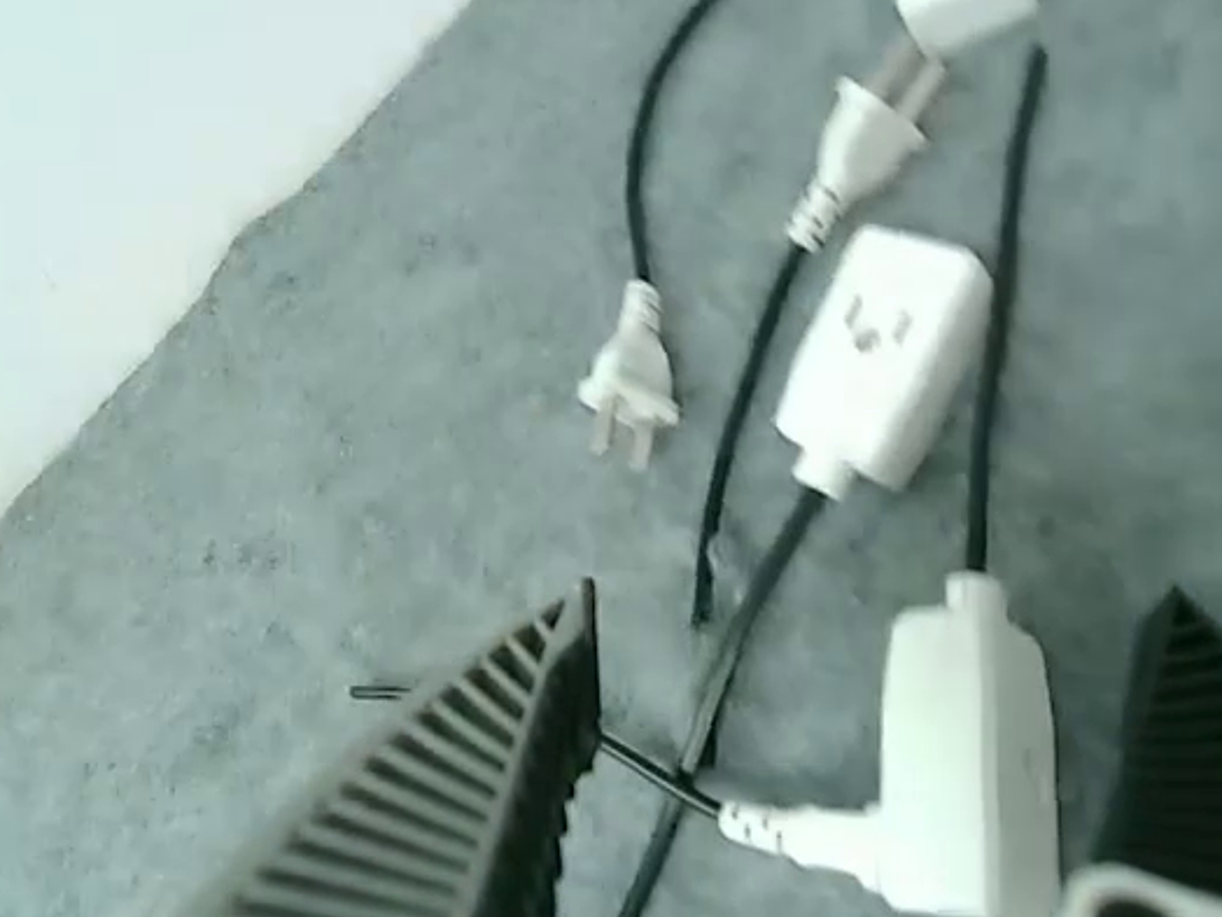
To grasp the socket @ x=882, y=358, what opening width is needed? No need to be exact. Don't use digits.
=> three centimetres
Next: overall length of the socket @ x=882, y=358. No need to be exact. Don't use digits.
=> five centimetres
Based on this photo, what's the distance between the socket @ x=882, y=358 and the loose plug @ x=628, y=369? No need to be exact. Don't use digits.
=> seven centimetres
